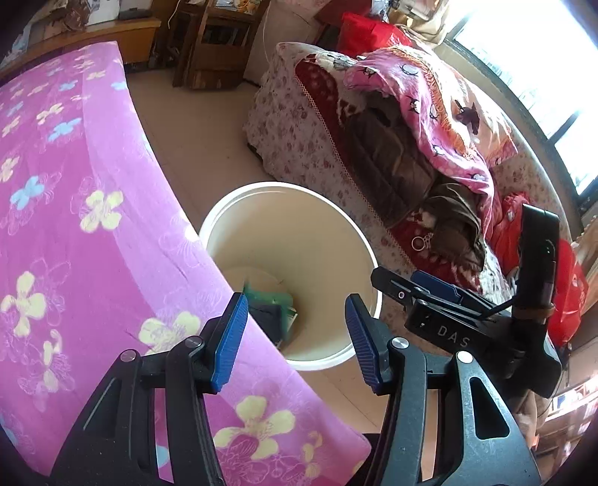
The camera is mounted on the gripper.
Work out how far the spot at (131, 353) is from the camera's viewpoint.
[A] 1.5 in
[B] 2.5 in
B
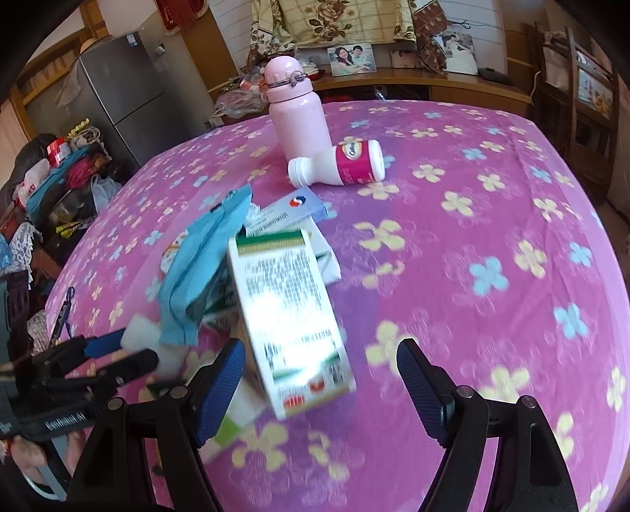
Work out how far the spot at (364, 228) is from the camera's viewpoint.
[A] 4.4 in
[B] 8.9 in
B
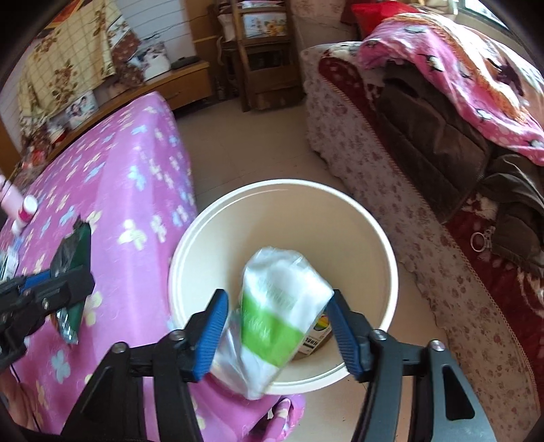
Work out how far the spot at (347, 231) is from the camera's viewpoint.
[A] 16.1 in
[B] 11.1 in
B
